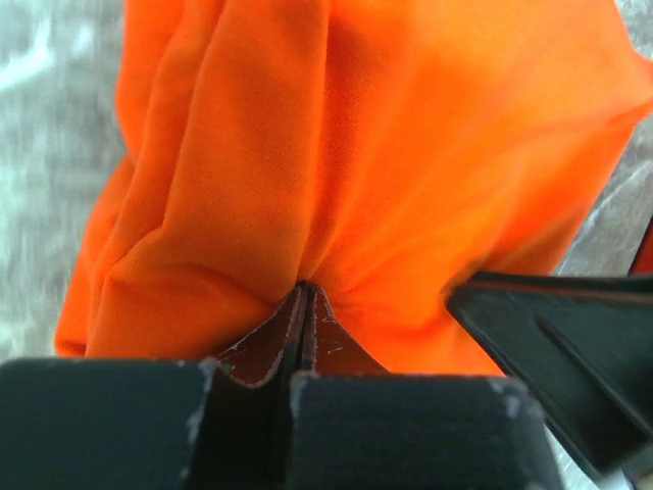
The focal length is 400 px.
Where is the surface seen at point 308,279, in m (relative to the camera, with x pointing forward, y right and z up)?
(0.141, -0.006, -0.011)

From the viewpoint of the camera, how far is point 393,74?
127 mm

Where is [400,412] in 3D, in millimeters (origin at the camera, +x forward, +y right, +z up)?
(31, 6, -13)

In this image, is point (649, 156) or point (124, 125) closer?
point (124, 125)

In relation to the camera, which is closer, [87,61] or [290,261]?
[87,61]

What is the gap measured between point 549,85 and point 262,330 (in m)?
0.157

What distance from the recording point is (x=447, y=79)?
0.457 ft

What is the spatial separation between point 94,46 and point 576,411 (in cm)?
18.7

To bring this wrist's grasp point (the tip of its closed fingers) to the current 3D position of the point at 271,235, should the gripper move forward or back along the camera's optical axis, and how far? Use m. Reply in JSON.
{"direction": "back", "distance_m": 0.031}

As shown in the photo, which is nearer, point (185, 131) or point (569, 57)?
point (185, 131)

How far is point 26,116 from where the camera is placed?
0.313ft

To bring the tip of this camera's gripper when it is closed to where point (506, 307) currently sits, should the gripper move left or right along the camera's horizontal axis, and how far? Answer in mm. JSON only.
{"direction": "right", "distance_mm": 78}

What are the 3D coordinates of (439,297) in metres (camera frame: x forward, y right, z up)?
(0.174, 0.050, -0.022)

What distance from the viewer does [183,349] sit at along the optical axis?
11.3 cm

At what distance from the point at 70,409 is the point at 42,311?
99mm

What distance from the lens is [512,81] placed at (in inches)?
6.12

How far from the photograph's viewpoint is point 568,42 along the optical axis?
164 mm

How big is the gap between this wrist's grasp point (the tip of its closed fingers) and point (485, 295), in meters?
0.072

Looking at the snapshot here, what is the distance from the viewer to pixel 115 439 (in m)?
0.030

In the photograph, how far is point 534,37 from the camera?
15.4 cm

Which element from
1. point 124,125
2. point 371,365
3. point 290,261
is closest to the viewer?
point 371,365

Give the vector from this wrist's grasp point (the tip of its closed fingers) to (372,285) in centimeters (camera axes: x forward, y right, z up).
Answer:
(0.8, 2.5, 0.3)

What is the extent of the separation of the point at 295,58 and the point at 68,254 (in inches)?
3.26

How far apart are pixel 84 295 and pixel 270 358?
6.4cm

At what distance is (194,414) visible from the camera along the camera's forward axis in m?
0.034

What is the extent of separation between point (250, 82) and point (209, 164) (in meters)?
0.024

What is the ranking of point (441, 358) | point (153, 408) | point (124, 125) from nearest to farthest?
point (153, 408)
point (124, 125)
point (441, 358)
